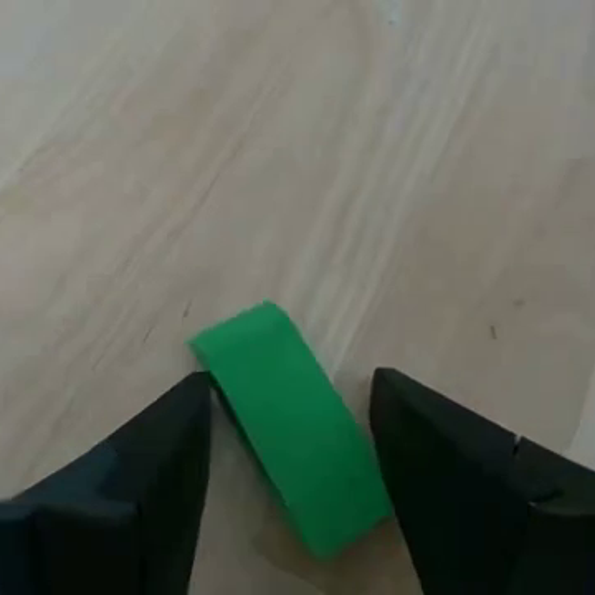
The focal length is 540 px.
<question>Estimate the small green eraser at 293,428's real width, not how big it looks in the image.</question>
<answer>Best guess: 21 millimetres.</answer>
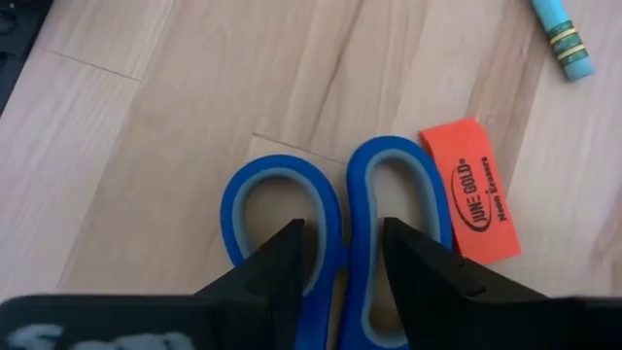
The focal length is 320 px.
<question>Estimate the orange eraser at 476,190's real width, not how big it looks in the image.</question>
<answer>Best guess: 19 millimetres.</answer>
